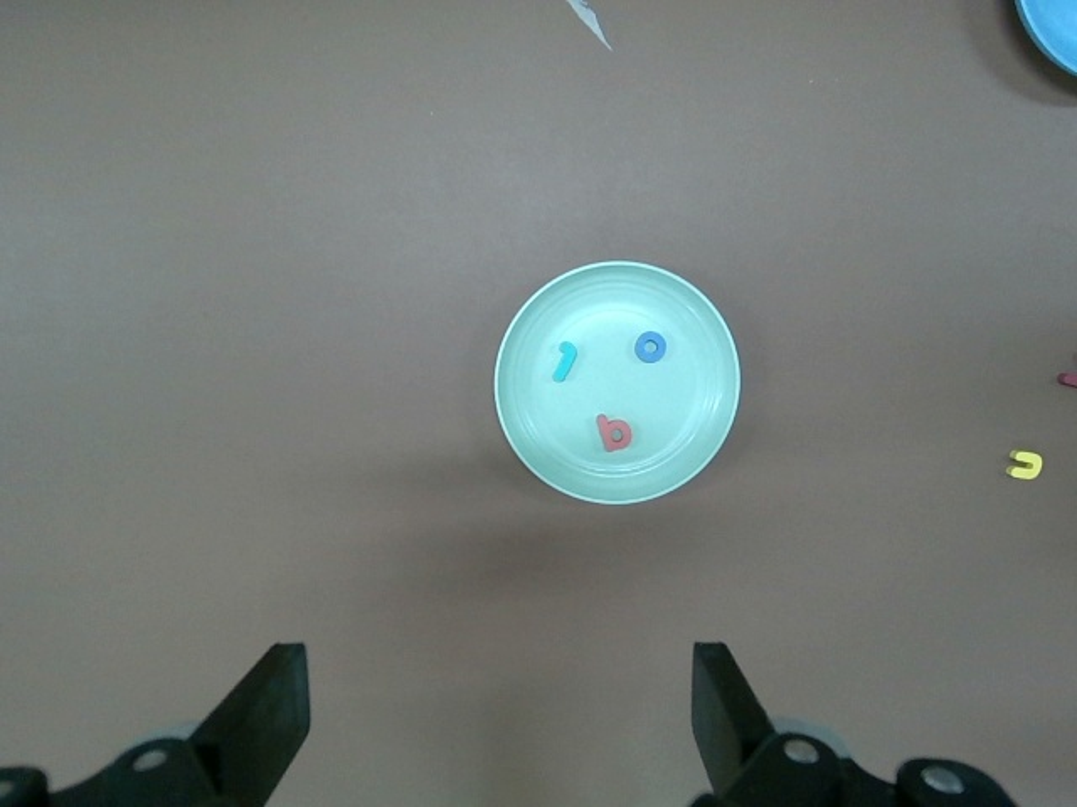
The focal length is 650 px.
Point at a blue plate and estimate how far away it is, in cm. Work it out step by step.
Position in the image: (618, 369)
Edge pixels: (495, 382), (739, 382)
Apparent size = 739 - 495 = 244 px
Real size: about 19.6 cm
Distance = focal length * real size / apparent size = 650 * 19.6 / 244 = 52.2 cm
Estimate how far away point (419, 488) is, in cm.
56.6
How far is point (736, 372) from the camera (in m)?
0.52
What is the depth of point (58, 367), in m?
0.55
